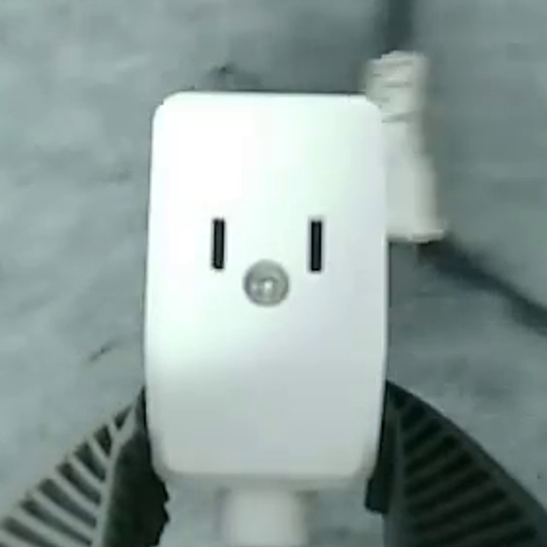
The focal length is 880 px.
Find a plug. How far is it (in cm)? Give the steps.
Position in the image: (269, 191)
Edge pixels: (145, 321), (386, 321)
Size in pixels = 386 - 145 = 241 px
Real size ≈ 3.0 cm
Distance = focal length * real size / size in pixels = 880 * 3.0 / 241 = 11.0 cm
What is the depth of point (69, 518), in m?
0.095
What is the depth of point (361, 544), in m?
0.176
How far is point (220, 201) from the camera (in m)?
0.110
